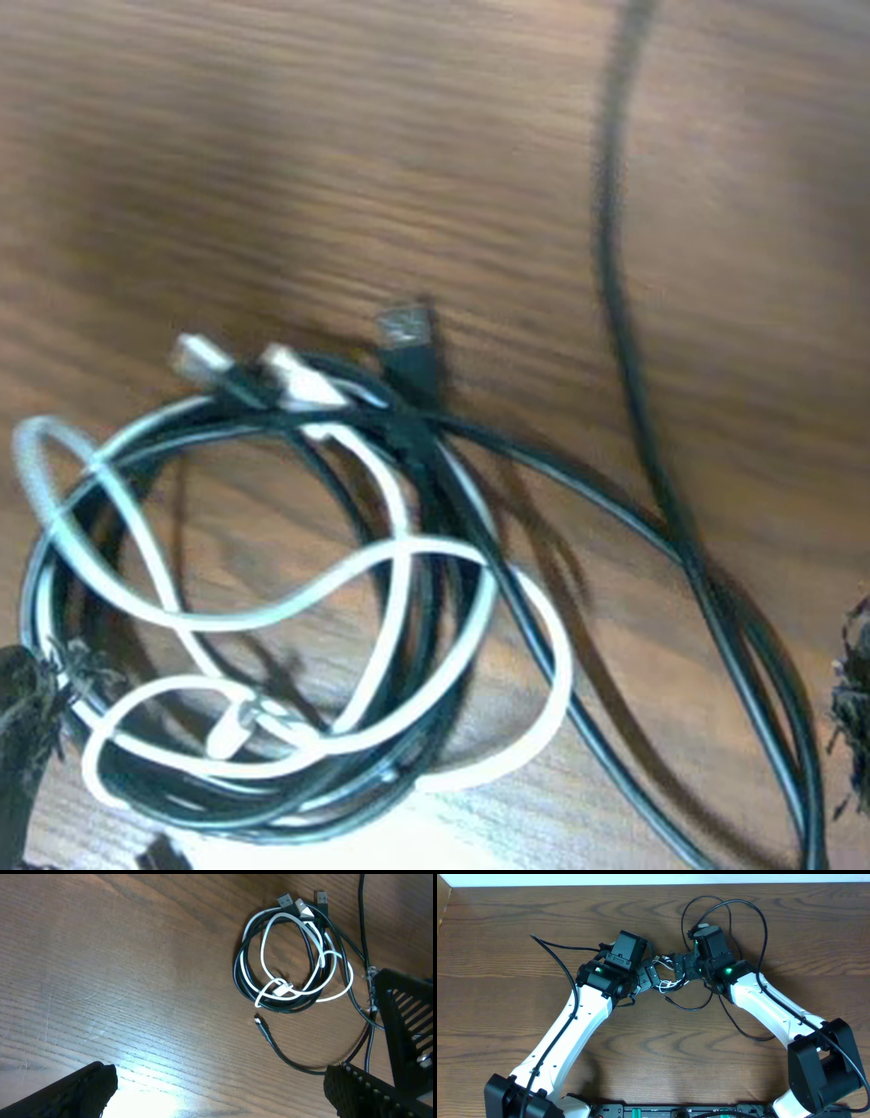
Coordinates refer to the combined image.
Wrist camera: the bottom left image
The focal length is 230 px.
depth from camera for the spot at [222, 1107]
Approximately 27.1 centimetres.
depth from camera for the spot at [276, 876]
Approximately 25.2 centimetres.
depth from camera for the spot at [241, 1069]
Approximately 27.1 centimetres.
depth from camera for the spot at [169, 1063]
Approximately 25.3 centimetres.
